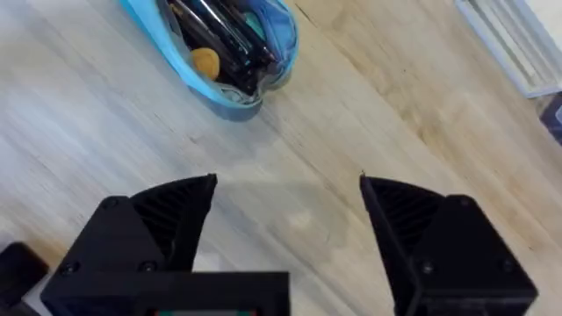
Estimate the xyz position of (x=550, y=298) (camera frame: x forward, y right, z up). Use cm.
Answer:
(46.3, 38.3, -21.0)

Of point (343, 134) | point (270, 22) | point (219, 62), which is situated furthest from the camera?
point (343, 134)

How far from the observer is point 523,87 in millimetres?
462

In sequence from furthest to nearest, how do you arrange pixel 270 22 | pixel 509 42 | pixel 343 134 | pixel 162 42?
pixel 509 42 > pixel 343 134 > pixel 270 22 > pixel 162 42

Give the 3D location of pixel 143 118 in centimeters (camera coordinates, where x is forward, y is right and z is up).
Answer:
(36.7, -16.1, 4.1)

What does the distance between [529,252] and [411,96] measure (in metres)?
0.285

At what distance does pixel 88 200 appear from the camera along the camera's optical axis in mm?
354

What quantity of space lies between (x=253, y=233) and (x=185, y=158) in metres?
0.120

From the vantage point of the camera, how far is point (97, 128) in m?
0.357

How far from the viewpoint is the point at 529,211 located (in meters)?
0.462

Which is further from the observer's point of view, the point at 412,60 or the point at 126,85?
the point at 412,60

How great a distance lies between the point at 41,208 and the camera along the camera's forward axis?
344 mm

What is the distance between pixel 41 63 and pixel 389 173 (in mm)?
426

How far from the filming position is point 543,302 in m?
0.461

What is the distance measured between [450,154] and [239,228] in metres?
0.300

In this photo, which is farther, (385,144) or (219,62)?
(385,144)

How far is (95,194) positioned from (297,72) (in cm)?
27.3

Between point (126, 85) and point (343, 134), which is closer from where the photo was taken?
point (126, 85)

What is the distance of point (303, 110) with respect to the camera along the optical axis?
403 millimetres

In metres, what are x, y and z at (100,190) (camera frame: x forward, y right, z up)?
(0.357, -0.205, -0.042)

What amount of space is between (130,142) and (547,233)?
58.1cm

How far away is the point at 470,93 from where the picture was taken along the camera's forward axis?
0.451 meters

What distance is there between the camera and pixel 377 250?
1.363 ft
